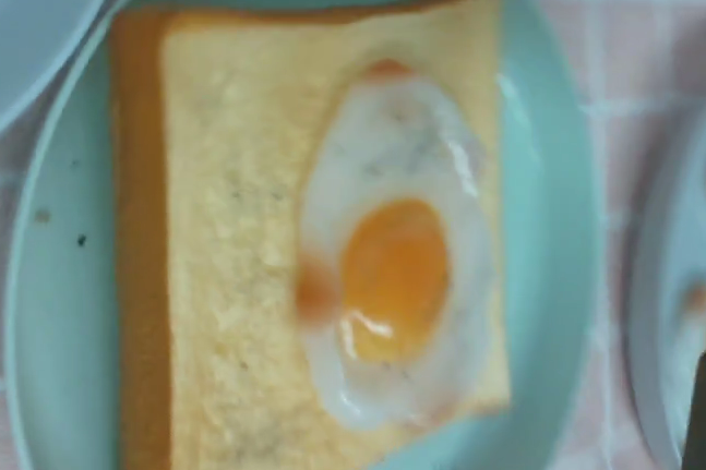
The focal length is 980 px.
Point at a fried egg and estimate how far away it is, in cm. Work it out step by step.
Pixel: (387, 257)
Edge pixels: (395, 60), (395, 422)
Size in the image = 422 − 60 = 362 px
Real size ≈ 8.6 cm
Distance = focal length × real size ÷ size in the image = 980 × 8.6 ÷ 362 = 23.3 cm
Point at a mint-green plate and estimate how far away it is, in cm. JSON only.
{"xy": [49, 300], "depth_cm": 19.4}
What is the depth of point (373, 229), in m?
0.220
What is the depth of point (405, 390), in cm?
23.4
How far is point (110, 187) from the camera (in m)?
0.202
